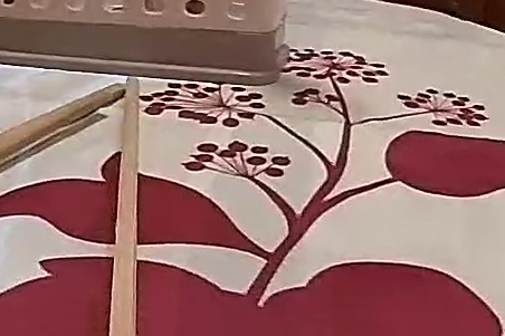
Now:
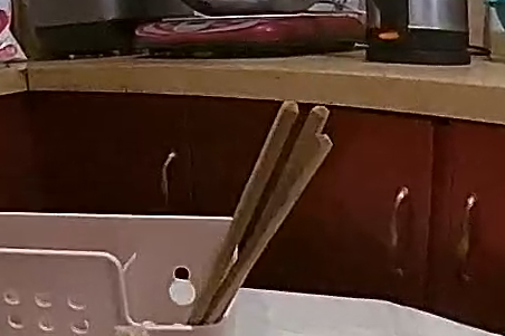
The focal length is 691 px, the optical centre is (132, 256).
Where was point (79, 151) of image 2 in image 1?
out of view
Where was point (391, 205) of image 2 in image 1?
out of view
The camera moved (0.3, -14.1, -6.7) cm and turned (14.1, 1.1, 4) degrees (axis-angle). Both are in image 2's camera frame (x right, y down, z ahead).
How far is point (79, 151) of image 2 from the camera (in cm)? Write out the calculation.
Match in image 1: out of view, so can't triangulate
Depth ~ 111.3 cm
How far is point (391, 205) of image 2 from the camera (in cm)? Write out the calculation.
Match in image 1: out of view, so can't triangulate
Depth ~ 72.9 cm
